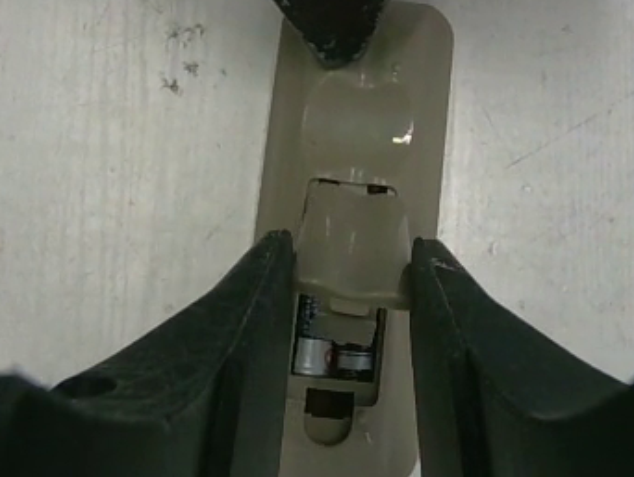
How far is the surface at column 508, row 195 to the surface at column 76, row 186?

0.125 meters

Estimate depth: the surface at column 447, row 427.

0.079 meters

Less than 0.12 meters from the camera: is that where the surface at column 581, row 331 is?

no

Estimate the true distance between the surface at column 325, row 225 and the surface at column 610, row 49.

0.120 meters

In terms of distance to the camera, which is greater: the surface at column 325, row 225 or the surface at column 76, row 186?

the surface at column 76, row 186

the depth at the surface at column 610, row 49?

0.213 meters

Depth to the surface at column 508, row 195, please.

0.212 meters

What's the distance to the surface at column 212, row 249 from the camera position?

0.211 meters

